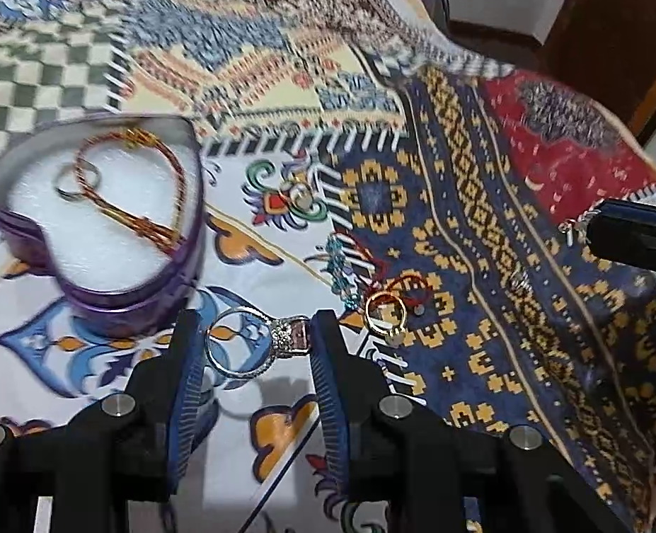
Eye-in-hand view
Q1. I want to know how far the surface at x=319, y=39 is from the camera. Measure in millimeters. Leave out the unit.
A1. 285

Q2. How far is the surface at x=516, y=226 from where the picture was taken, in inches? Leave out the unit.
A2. 10.6

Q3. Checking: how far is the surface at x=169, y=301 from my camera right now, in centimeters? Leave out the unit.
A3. 16.3

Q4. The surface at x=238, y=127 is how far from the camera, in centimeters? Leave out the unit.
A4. 22.4

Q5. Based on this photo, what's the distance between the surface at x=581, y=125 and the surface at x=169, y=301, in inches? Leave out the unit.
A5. 12.9

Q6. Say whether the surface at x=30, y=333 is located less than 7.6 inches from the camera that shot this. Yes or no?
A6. Yes.

